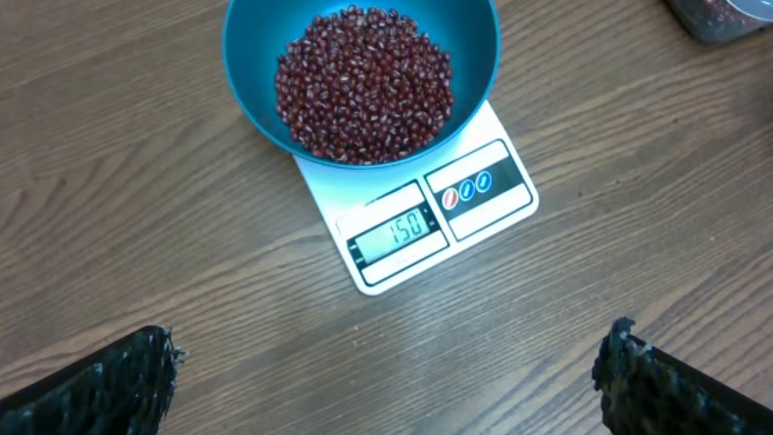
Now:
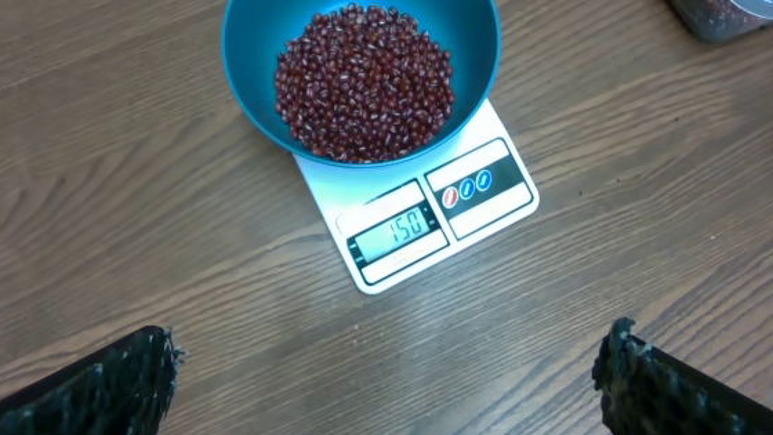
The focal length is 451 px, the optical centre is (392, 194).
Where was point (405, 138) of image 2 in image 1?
[405, 140]
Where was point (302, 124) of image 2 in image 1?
[303, 126]
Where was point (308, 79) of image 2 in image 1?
[308, 81]
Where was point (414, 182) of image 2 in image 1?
[414, 184]
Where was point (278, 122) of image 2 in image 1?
[278, 123]
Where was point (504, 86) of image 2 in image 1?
[504, 88]
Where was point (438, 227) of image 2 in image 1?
[438, 228]
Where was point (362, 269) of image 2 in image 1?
[362, 271]
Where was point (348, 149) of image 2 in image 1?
[348, 151]
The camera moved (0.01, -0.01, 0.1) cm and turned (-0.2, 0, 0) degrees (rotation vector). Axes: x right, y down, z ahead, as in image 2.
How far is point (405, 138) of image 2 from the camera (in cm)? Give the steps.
Match in image 1: (405, 140)
Lens distortion: small
Without the rotation = (405, 140) rotated by (0.2, 0, 0) degrees = (405, 138)
Disparity in x = 405 - 405 = 0 px, too small to triangulate
Depth ~ 30.8 cm
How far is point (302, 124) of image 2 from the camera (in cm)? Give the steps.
Match in image 1: (303, 126)
Lens distortion: small
Without the rotation = (303, 126) rotated by (0.2, 0, 0) degrees = (303, 124)
Disparity in x = 303 - 302 = 1 px, too small to triangulate
Depth ~ 30.9 cm
